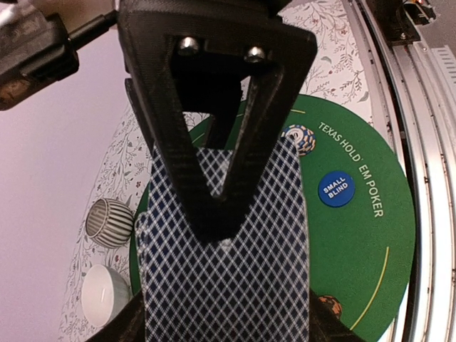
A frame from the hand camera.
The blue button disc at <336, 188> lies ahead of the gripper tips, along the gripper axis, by 18.5 centimetres.
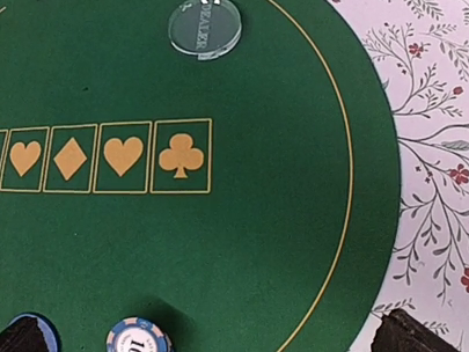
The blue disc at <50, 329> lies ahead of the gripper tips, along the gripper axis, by 10.5 centimetres.
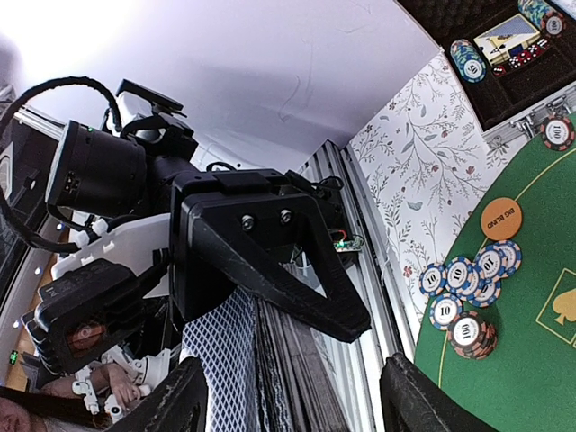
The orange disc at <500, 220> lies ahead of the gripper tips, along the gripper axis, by 17.8 centimetres.
